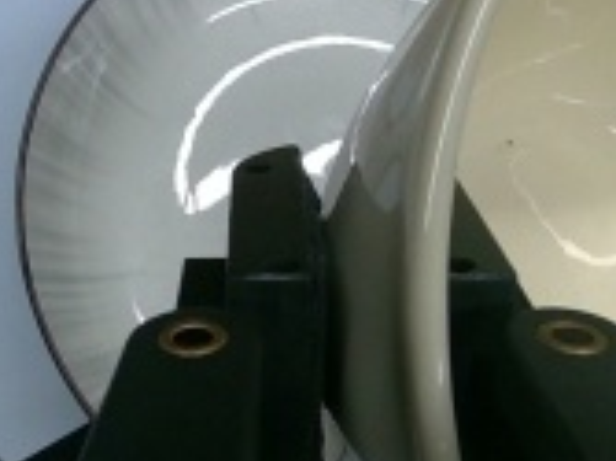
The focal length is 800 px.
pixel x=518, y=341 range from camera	3.0 inches
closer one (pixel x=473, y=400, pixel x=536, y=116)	pixel x=473, y=400
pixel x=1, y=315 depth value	7.9 inches
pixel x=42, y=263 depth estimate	7.1 inches
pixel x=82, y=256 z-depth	7.7 inches
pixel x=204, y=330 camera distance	3.0 inches
